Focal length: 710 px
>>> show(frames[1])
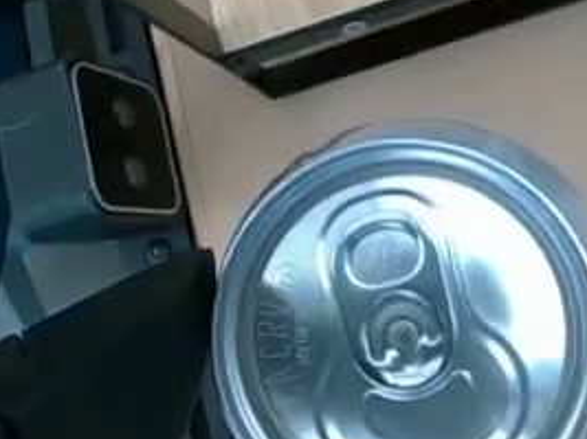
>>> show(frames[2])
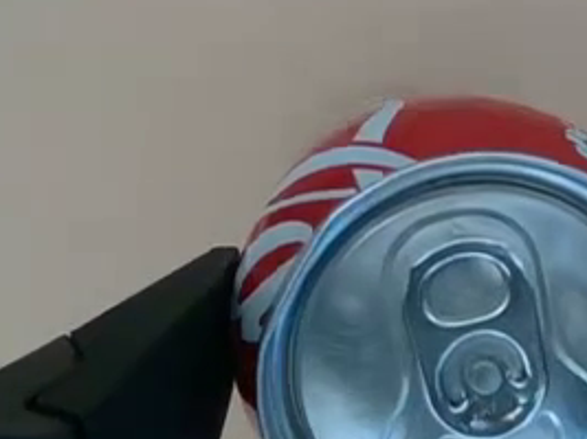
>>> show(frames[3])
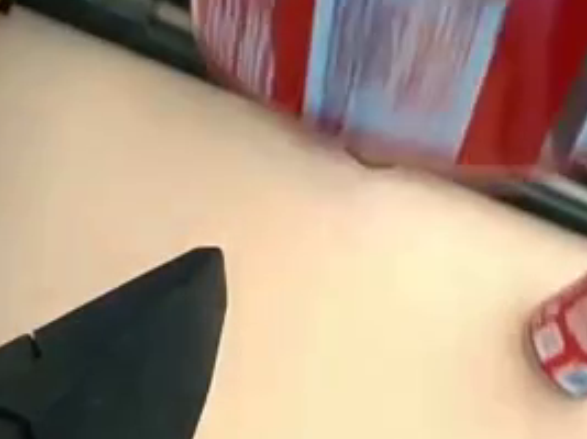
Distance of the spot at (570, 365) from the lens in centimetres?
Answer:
40.7
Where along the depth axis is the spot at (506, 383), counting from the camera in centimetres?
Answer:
40.9
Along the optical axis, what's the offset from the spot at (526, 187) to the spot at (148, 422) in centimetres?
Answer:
-40.7
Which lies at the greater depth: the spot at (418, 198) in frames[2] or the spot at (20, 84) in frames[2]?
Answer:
spot at (20, 84) in frames[2]
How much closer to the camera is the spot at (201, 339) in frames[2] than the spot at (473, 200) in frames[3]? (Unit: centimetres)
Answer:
39.1
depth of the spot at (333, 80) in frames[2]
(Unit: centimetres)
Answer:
16.7
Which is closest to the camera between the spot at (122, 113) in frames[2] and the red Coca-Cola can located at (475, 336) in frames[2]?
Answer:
red Coca-Cola can located at (475, 336) in frames[2]
